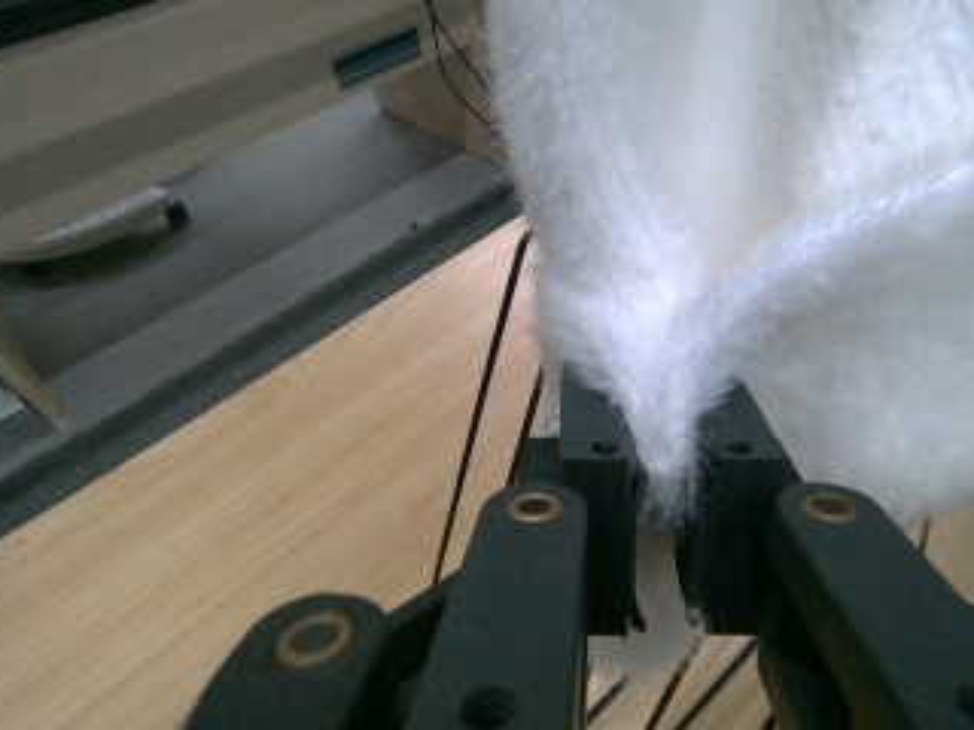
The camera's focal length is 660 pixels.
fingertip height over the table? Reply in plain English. To bring its tips level with the table, the hand must descend 22.9 centimetres.
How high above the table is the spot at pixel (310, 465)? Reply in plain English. Relative to the table, the height of the spot at pixel (310, 465) is 0.0 centimetres.
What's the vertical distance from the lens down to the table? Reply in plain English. The camera is 31.7 centimetres above the table.
